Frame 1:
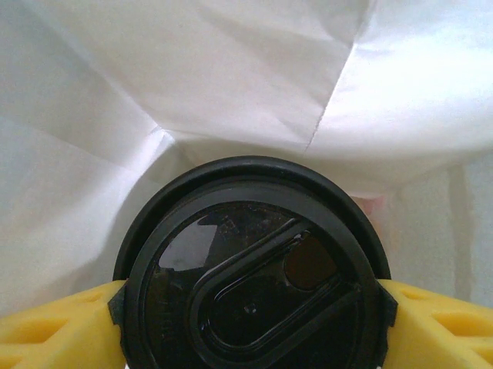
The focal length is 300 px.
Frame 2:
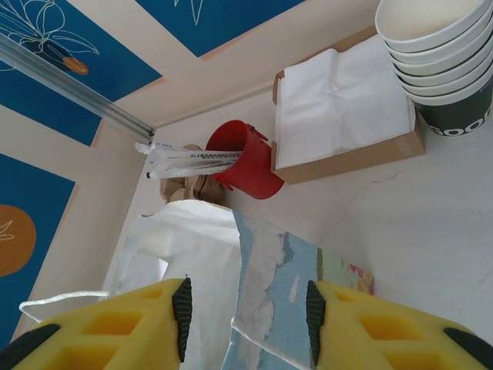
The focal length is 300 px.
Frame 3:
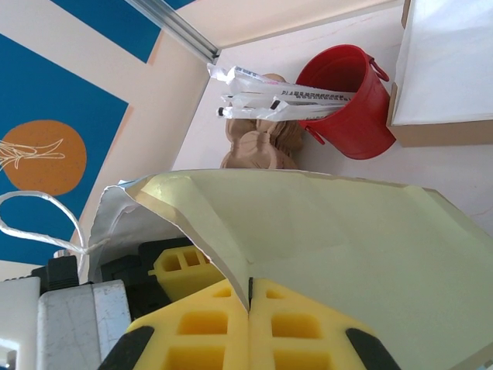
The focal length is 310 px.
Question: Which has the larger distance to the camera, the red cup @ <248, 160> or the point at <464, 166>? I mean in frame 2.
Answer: The red cup @ <248, 160>

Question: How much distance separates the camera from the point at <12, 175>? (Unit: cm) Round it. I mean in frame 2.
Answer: 71 cm

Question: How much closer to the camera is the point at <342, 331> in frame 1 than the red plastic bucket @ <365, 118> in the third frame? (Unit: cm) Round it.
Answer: 25 cm

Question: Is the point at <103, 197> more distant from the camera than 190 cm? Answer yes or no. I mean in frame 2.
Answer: No

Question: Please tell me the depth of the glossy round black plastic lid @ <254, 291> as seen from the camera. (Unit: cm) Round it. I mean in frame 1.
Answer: 9 cm

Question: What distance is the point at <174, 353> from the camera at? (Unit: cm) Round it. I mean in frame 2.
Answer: 8 cm

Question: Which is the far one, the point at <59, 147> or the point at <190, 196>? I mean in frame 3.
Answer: The point at <59, 147>

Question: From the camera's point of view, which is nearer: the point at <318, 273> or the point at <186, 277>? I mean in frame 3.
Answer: The point at <318, 273>

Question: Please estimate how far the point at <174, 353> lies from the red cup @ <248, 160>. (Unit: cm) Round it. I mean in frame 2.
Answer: 39 cm

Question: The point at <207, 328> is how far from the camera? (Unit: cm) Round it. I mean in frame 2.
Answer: 32 cm

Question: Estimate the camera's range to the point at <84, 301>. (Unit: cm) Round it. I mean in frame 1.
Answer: 8 cm

